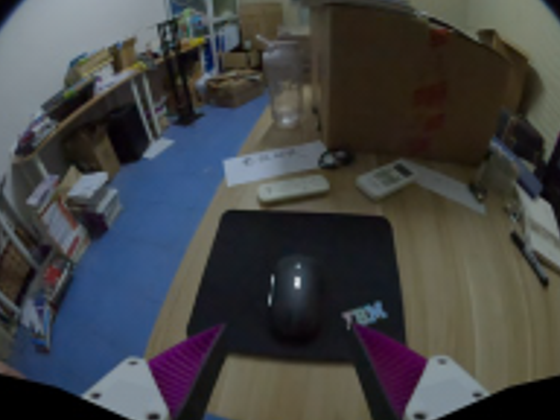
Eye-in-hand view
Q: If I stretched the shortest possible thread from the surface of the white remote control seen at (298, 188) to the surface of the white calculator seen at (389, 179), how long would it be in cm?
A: Roughly 5.0 centimetres.
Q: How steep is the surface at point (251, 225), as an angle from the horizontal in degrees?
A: Roughly 2°.
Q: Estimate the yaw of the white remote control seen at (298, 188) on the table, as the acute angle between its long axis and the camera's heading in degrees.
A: Roughly 80°.
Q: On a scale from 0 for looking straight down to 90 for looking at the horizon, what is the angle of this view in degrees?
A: Roughly 45°.
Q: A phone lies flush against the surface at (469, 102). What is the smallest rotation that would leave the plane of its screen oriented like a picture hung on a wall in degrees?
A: Roughly 2°.
